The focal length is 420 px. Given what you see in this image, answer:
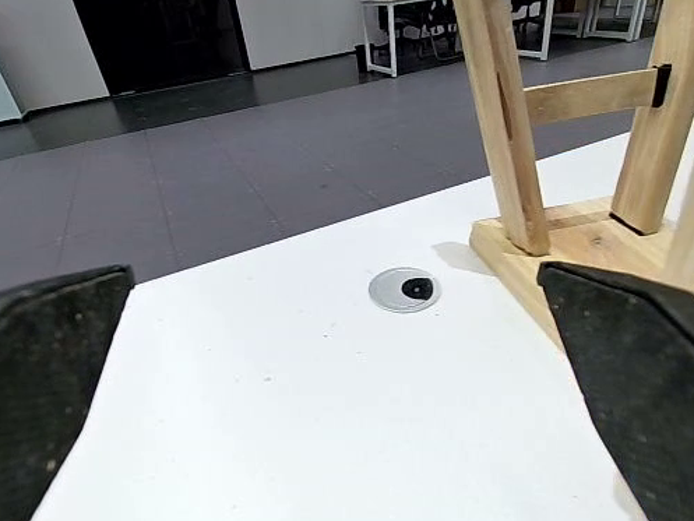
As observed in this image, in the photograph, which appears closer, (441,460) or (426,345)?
(441,460)

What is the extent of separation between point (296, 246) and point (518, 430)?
0.303 meters

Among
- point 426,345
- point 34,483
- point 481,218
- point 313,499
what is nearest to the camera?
point 34,483

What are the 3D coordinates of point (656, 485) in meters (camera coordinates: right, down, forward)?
(0.047, 0.034, 0.063)

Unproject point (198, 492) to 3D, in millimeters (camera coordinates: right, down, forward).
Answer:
(-84, 132, 243)

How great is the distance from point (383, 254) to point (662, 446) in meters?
0.377

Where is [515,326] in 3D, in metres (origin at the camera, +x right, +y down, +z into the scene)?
(0.131, 0.051, 0.321)

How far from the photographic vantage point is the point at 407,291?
37.7 centimetres

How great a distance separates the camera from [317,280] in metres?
0.413

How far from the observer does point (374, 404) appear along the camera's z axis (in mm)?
277

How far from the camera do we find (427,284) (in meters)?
0.383

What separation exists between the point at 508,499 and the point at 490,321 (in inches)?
5.60

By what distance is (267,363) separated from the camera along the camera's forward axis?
0.324m

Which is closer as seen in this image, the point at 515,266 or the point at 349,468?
the point at 349,468

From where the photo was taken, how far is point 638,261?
1.153 feet

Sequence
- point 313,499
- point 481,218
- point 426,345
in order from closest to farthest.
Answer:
point 313,499, point 426,345, point 481,218

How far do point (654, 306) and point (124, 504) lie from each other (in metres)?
0.281

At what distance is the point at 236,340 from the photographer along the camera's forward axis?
35.3cm

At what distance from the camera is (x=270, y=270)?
438 millimetres

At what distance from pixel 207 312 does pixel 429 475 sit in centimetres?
24.7

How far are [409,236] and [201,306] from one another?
0.224 meters

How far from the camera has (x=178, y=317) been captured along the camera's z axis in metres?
0.387

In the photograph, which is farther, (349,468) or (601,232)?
(601,232)
